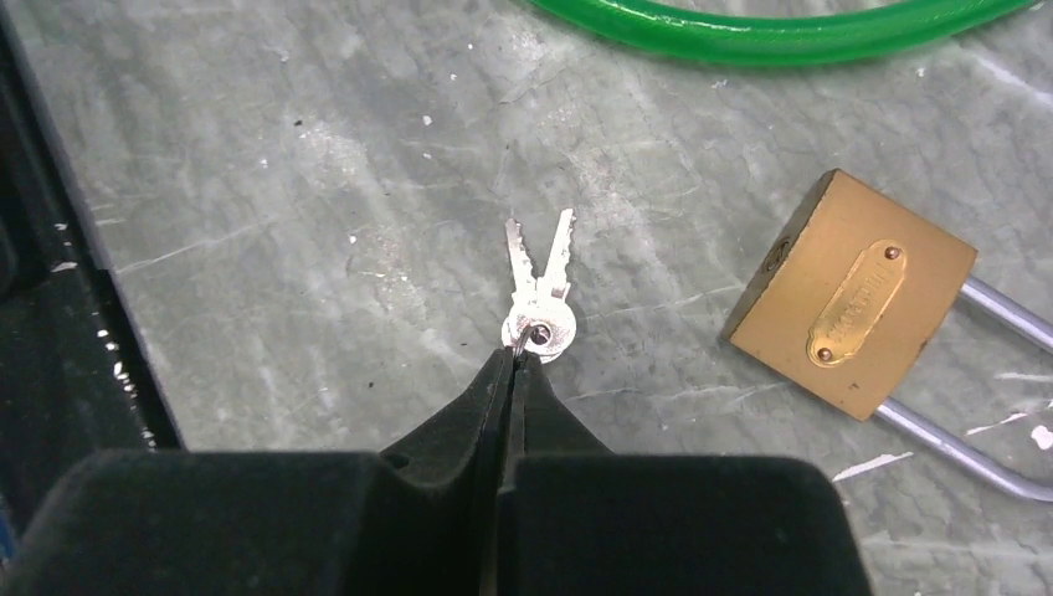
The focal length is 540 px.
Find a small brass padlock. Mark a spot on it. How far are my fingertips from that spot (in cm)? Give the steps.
Where the fingertips would meet: pixel (515, 363), depth: about 14.9 cm
Small brass padlock: pixel (838, 313), depth: about 14.7 cm
Ahead = object depth - fingertip depth = 14.7 - 14.9 = -0.2 cm
Right of the fingertips: about 8.8 cm
Down from the fingertips: about -1.4 cm
Total distance = sqrt(ahead^2 + right^2 + down^2) = sqrt((-0.2)^2 + 8.8^2 + (-1.4)^2) = 8.9 cm
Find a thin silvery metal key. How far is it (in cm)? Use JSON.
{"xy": [539, 311], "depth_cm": 16.5}
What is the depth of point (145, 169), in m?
0.176
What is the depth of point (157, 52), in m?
0.174
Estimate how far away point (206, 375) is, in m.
0.178
